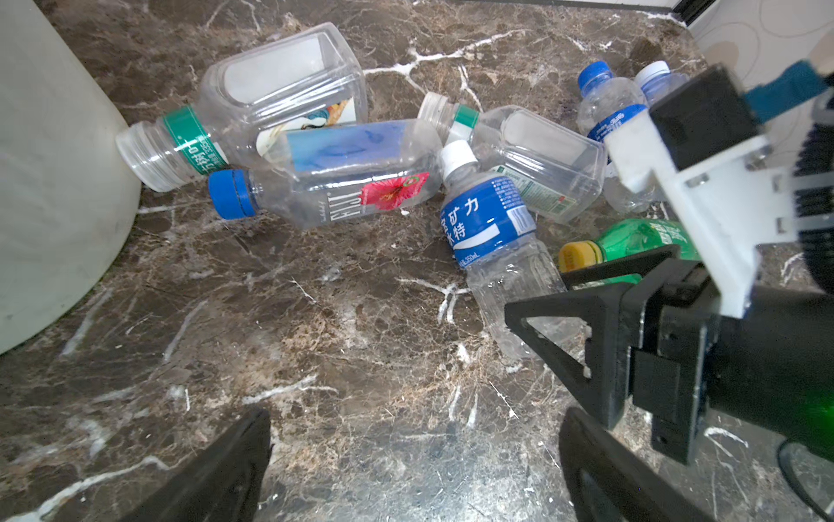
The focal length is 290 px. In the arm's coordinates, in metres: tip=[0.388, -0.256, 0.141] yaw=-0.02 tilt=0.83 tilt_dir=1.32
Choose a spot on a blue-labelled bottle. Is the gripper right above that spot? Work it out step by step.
Blue-labelled bottle: at (488, 223)
Going straight down, the gripper lands at: (367, 397)
Gap right in the image ≈ 0.072 m
Gap up in the image ≈ 0.107 m
Image right, in the arm's axes = (cos(yaw), sin(yaw)) = (cos(-0.02), sin(-0.02)) = (1.000, -0.020)
Image up, in the arm's axes = (-sin(yaw), cos(yaw)) = (0.020, 1.000)
Move = gap right × image right + gap up × image up = 0.072 × (1.000, -0.020) + 0.107 × (0.020, 1.000) = (0.074, 0.106) m
Goal = tip + move = (0.388, -0.256) + (0.074, 0.106) = (0.462, -0.150) m
Distance to move = √(0.074² + 0.106²) = 0.129 m
Lined up (within 0.02 m)? 0.129 ≥ 0.02, so no
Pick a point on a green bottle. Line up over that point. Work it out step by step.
Green bottle: at (635, 236)
Going straight down, the gripper lands at: (367, 397)
Gap right in the image ≈ 0.219 m
Gap up in the image ≈ 0.118 m
Image right, in the arm's axes = (cos(yaw), sin(yaw)) = (cos(-0.02), sin(-0.02)) = (1.000, -0.020)
Image up, in the arm's axes = (-sin(yaw), cos(yaw)) = (0.020, 1.000)
Move = gap right × image right + gap up × image up = 0.219 × (1.000, -0.020) + 0.118 × (0.020, 1.000) = (0.221, 0.114) m
Goal = tip + move = (0.388, -0.256) + (0.221, 0.114) = (0.609, -0.142) m
Distance to move = √(0.221² + 0.114²) = 0.249 m
Lined up before the move (within 0.02 m)? 0.249 ≥ 0.02, so no
